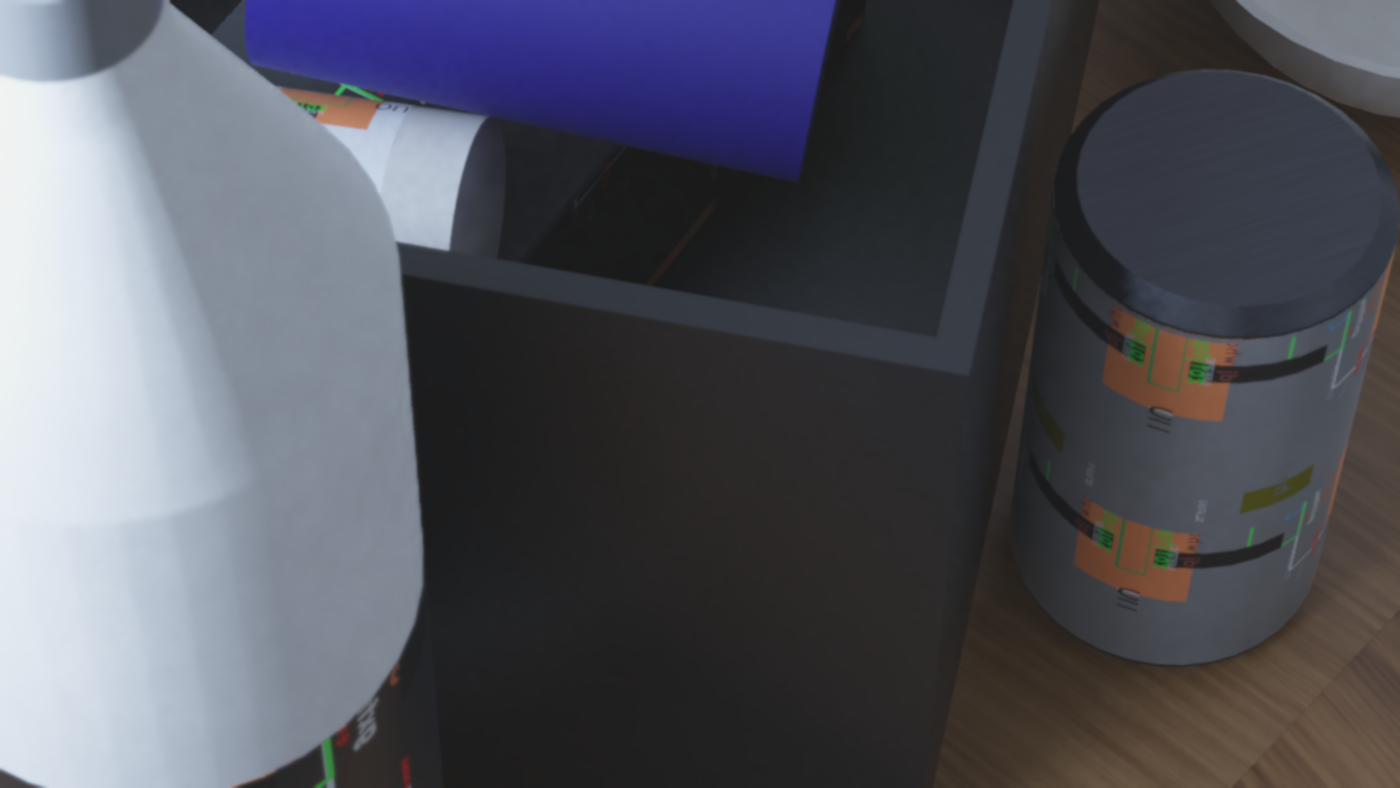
Q: Camera distance of the can located at (x=1197, y=362), in inches? Digits only.
A: 28.8
Q: Estimate depth: the spot at (x=579, y=238). I need it in inches. Digits only.
A: 32.4
Q: How much more depth does the spot at (x=684, y=170) have than the spot at (x=357, y=589), in inches? Digits only.
A: 10.0
Q: What distance is the spot at (x=1204, y=176) from the camera at, in inches? Digits only.
A: 29.2
Q: how far is it the can located at (x=1197, y=362) to the spot at (x=698, y=282)
I need it in inches. Digits only.
A: 6.8
Q: Camera distance of the spot at (x=364, y=21), in inches? Digits only.
A: 29.3
